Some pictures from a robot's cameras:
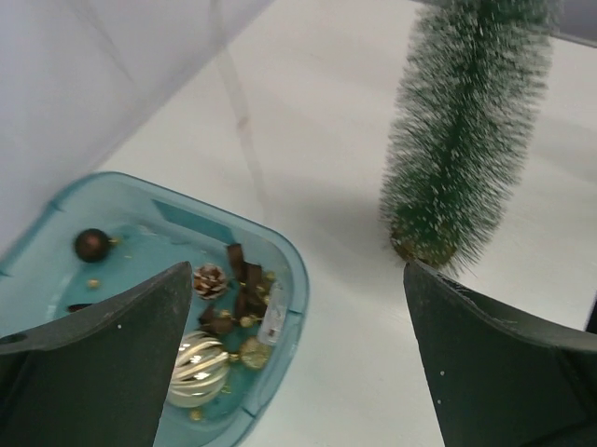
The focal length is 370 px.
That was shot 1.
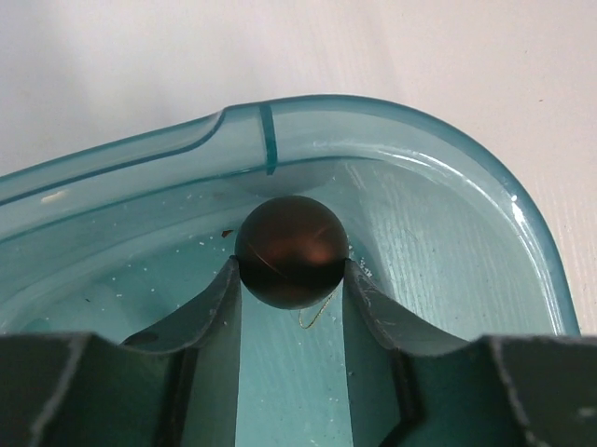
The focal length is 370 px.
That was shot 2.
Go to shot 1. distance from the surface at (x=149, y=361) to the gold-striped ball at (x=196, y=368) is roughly 288 millimeters
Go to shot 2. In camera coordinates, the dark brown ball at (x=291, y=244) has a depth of 136 millimeters.
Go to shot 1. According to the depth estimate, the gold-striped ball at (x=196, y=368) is 370 millimeters from the camera.
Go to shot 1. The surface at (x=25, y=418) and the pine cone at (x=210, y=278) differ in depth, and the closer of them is the surface at (x=25, y=418).
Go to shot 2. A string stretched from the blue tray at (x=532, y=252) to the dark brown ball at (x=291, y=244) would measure 154 millimeters.
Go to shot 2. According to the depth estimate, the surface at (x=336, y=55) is 178 millimeters from the camera.
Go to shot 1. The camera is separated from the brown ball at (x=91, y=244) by 485 millimeters.
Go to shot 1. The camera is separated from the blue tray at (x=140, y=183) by 467 millimeters.
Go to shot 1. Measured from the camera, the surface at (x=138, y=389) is 101 millimeters away.
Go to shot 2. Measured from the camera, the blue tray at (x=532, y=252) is 207 millimeters away.
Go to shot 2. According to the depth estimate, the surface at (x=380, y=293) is 107 millimeters from the camera.
